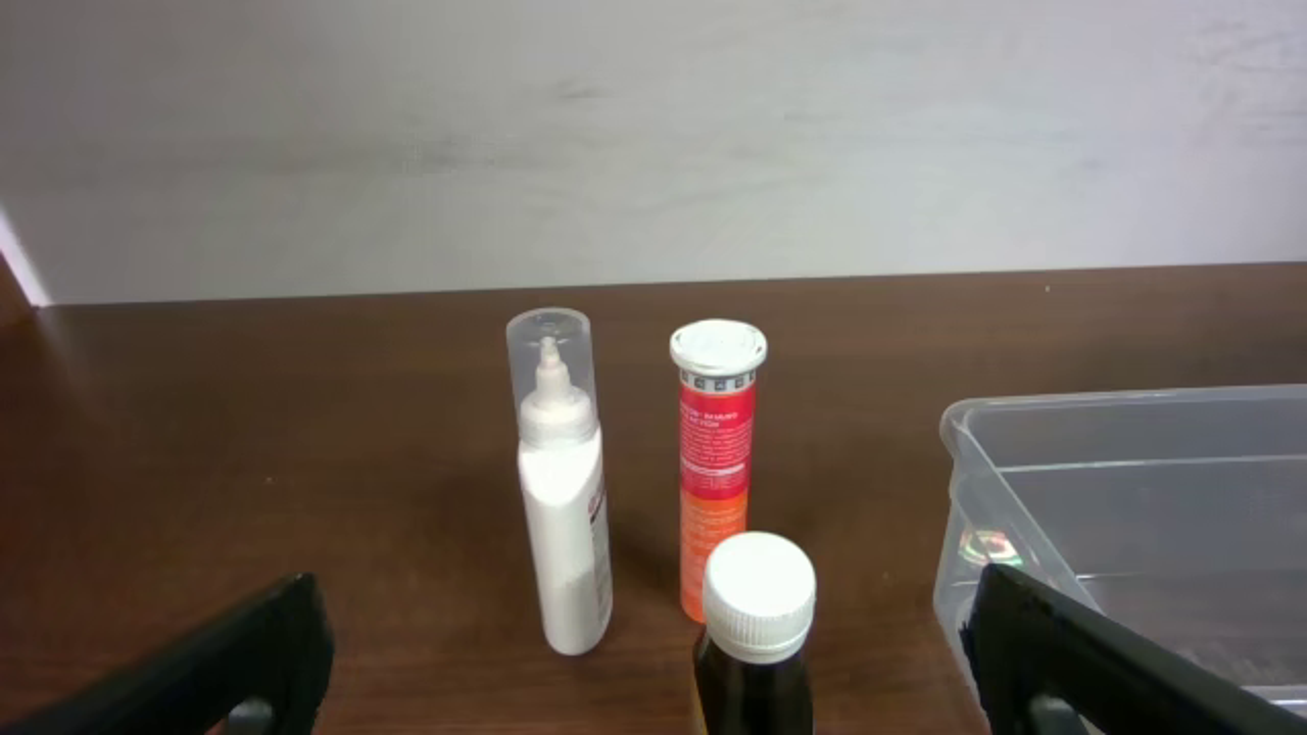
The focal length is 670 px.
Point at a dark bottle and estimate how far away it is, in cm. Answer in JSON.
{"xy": [760, 580], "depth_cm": 17.5}
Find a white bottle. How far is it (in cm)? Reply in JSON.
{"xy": [560, 450], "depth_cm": 24.3}
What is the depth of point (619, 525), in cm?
35.3
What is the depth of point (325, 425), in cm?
44.3
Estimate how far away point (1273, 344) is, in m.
0.498
